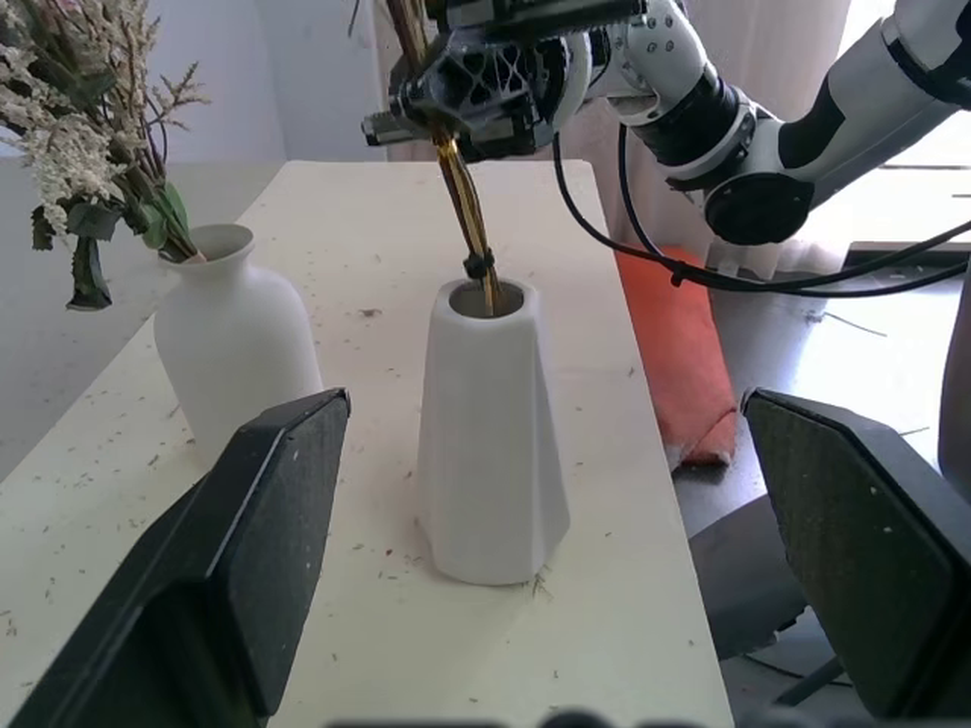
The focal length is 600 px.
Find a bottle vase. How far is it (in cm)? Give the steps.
Location: (234, 342)
Edges: (163, 362), (302, 303)
Size in the image = √((302 - 163)² + (362 - 303)²) = 151 px
Actual size ≈ 7.2 cm
Distance = focal length · actual size / size in the image = 600 · 7.2 / 151 = 28.6 cm
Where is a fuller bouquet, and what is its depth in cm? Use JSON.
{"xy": [84, 131], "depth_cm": 20.9}
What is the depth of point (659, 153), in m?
0.380
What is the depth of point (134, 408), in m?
0.391
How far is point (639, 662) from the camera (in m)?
0.259
